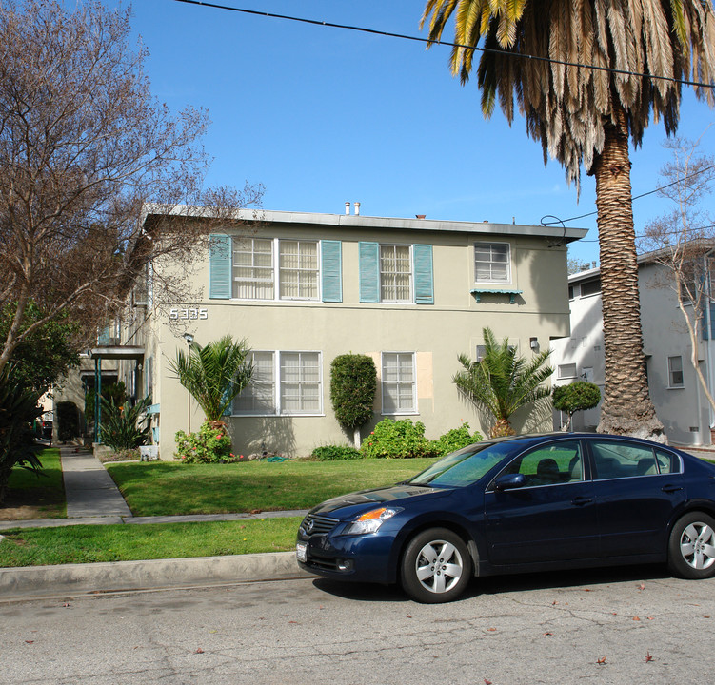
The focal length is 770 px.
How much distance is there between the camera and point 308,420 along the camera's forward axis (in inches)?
757

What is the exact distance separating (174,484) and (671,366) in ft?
63.7

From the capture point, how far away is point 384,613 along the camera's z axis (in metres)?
6.38

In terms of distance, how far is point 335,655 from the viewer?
17.3 feet

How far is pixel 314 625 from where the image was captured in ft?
19.9

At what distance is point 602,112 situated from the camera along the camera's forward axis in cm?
1639

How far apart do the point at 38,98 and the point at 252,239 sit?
9.24 meters

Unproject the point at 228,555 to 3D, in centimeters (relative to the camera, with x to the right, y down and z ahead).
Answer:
(-138, 227, 820)

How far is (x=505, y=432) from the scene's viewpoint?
19891 millimetres

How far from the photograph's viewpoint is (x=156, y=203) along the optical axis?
11.5 metres

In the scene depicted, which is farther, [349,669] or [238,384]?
[238,384]

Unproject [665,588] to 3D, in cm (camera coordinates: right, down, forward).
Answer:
(285, 228, 713)

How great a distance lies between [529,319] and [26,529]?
1539cm

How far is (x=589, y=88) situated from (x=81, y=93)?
36.3ft

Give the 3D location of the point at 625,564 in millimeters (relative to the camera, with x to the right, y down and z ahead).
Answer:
(2527, 2100, 7273)

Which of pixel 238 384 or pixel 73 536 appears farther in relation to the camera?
pixel 238 384

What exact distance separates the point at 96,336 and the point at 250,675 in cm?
1863

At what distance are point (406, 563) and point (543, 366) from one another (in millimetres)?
15922

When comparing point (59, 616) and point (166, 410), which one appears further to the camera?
point (166, 410)

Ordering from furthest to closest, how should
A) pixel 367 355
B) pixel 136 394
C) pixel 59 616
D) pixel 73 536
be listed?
pixel 136 394
pixel 367 355
pixel 73 536
pixel 59 616

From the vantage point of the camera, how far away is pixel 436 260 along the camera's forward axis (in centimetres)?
2078

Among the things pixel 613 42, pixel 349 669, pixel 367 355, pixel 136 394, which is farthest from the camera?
pixel 136 394

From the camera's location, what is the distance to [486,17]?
16.4 meters
